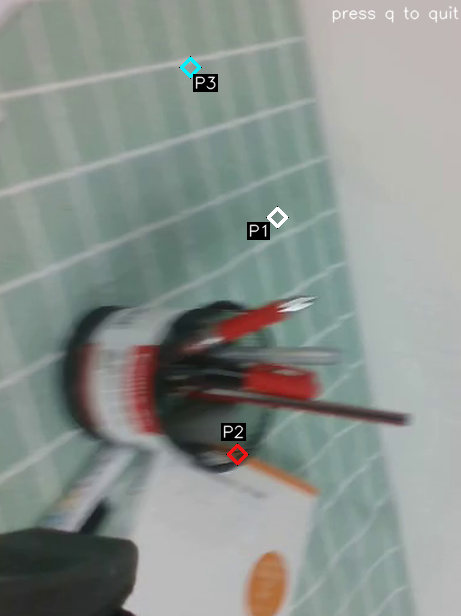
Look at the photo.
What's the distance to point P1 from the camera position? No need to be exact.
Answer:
654 mm
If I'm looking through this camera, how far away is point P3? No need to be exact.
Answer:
566 mm
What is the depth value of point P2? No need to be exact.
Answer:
439 mm
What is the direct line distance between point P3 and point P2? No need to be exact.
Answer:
298 mm
